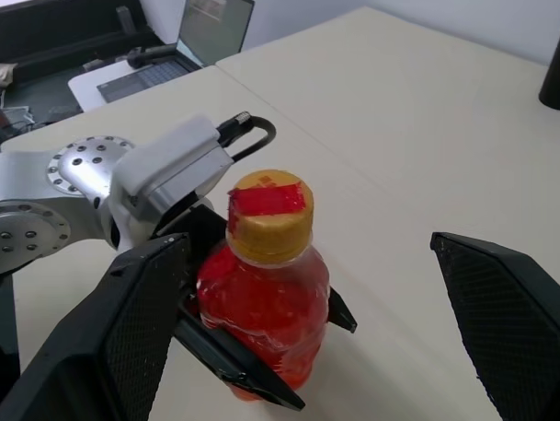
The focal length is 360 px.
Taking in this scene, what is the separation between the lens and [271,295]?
14.3 cm

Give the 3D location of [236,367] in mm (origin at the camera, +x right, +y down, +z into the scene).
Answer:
(-19, 67, 154)

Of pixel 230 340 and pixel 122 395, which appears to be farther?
pixel 230 340

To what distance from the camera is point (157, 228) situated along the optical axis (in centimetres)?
16.0

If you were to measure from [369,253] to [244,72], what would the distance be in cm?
45.2

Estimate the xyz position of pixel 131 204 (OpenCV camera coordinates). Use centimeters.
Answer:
(-6.1, -0.2, 14.7)

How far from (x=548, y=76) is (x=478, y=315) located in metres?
0.560

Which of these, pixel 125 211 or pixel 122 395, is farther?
pixel 125 211

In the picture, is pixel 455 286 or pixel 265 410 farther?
pixel 265 410

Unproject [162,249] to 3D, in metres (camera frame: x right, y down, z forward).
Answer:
(-0.029, 0.009, 0.087)

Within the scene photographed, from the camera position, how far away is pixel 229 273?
0.147 m

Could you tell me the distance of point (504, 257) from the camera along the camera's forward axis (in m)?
0.077

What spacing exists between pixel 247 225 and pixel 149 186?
4.7 cm

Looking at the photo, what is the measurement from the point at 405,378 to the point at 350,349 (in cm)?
4.4

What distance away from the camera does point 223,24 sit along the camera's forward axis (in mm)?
925

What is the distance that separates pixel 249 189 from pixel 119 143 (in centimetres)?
15.5

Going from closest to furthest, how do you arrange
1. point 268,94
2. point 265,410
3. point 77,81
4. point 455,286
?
point 455,286 → point 265,410 → point 268,94 → point 77,81

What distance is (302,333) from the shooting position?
151mm

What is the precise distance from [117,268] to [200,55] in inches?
41.49

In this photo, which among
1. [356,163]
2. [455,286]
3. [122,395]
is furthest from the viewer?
[356,163]

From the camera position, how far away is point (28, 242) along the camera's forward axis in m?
0.228

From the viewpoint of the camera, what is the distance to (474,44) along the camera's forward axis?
2.138 ft

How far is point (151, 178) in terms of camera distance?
14.0 cm
